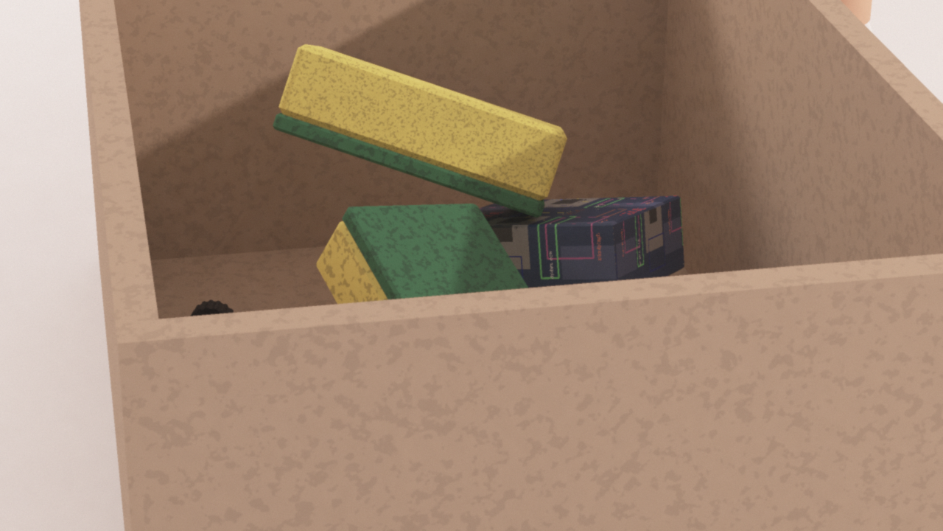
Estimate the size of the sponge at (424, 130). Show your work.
Actual size ≈ 10.0 cm
Opposite edges: (286, 84), (554, 174)
Size in pixels = √((554 − 286)² + (174 − 84)²) = 283 px
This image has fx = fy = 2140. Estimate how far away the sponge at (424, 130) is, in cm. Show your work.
Distance = focal length × actual size ÷ size in pixels = 2140 × 10.0 ÷ 283 = 75.6 cm
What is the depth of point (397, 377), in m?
0.546
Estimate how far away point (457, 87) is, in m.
0.919
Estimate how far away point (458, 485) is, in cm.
56.5
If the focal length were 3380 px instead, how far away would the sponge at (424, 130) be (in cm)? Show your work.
Distance = focal length × actual size ÷ size in pixels = 3380 × 10.0 ÷ 283 = 119.4 cm
